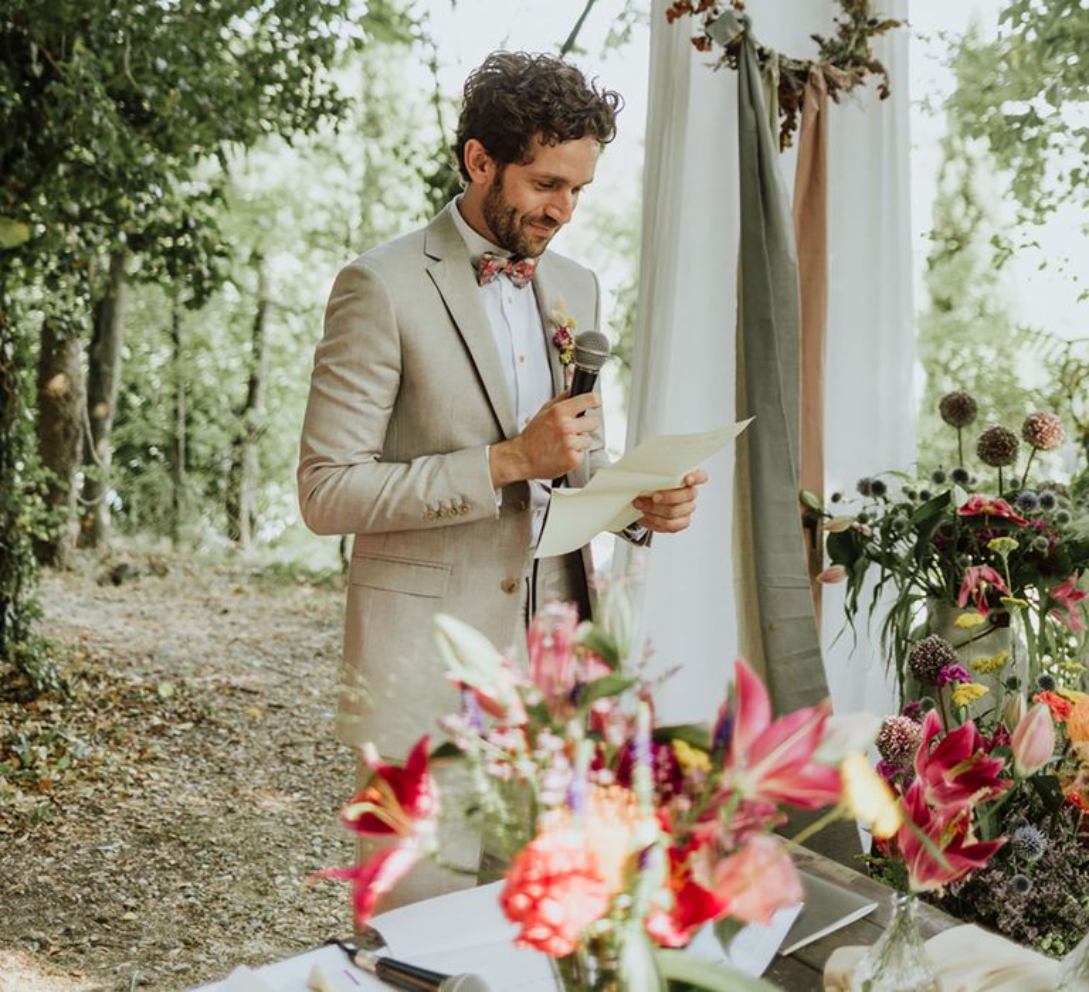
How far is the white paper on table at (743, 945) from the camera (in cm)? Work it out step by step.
Edge pixels: (685, 951), (790, 929)
Physical size ≈ 10.0 cm
Apparent size = √((790 − 685)² + (951 − 929)²) = 107 px
Focal length ≈ 1230 px
Depth = focal length × physical size ÷ apparent size = 1230 × 10.0 ÷ 107 = 115.0 cm
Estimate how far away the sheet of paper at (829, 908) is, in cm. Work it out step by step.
Edge pixels: (806, 870), (783, 956)
Physical size ≈ 8.8 cm
Apparent size = √((806 − 783)² + (956 − 870)²) = 89 px
Depth = focal length × physical size ÷ apparent size = 1230 × 8.8 ÷ 89 = 121.6 cm
